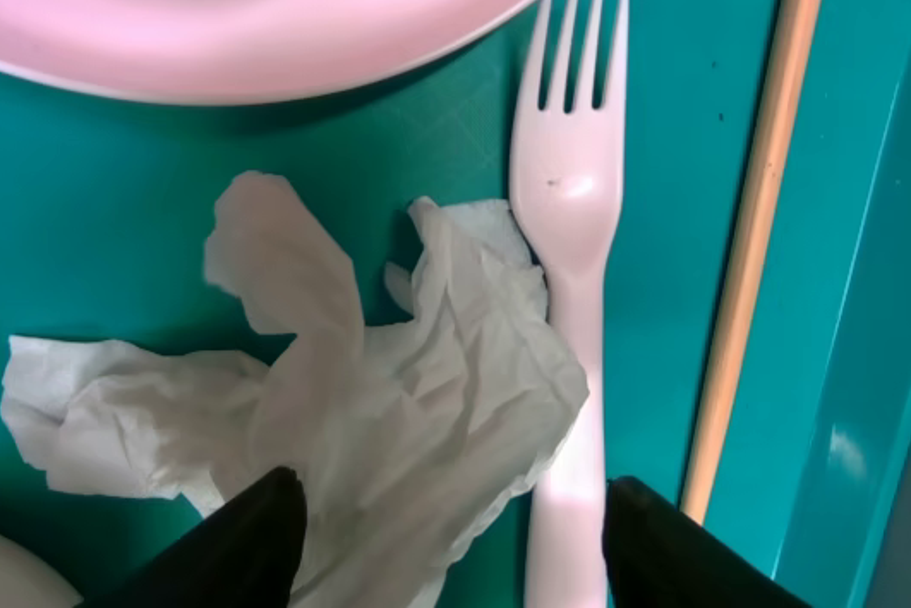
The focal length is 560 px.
Prompt: The fork at pixel x=567, y=143 sits on which side of the fingers, left or right?
A: right
B: left
Response: A

Prompt: Approach-axis distance from fingertips to the fork at pixel x=567, y=143, please. Round it.
Response: 5 cm.

Prompt: Would the tool's pointing direction hit within 3 cm of the white napkin at pixel x=414, y=413?
A: No
B: Yes
Response: B

